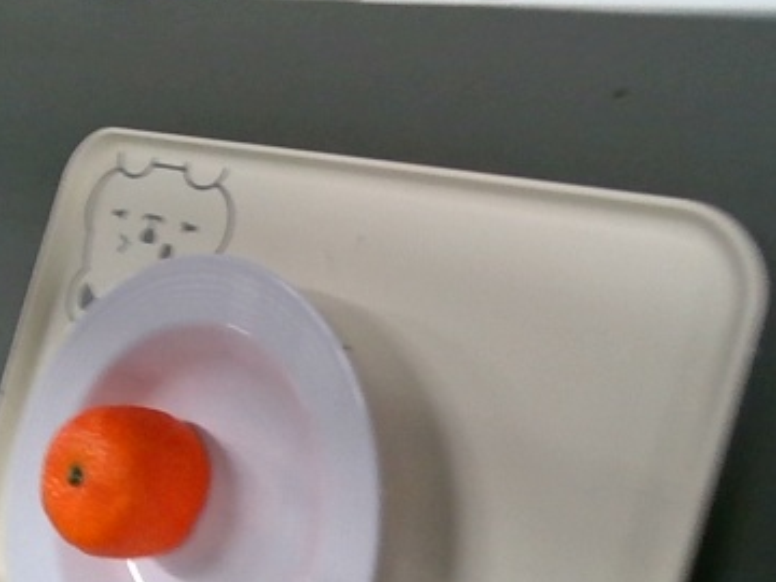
Query: Would a gripper entering from the left border of the photo reach the tray at (548, 339) sooner than one entering from the right border?
Result: no
Query: Turn this picture through a full turn: is the tray at (548, 339) then on the left or right of it?
Result: right
